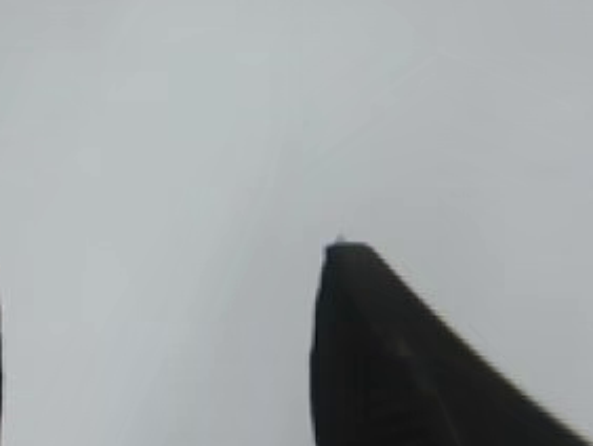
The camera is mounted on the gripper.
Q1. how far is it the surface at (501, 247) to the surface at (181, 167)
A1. I get 11.7 centimetres.

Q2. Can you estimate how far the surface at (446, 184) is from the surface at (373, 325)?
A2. Just about 29.2 centimetres.

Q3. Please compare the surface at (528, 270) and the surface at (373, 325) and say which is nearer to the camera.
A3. The surface at (373, 325) is nearer the lens.

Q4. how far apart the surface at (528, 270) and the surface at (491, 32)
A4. Somewhere around 10.3 centimetres.

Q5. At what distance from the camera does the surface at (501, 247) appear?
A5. Close to 38.0 centimetres.

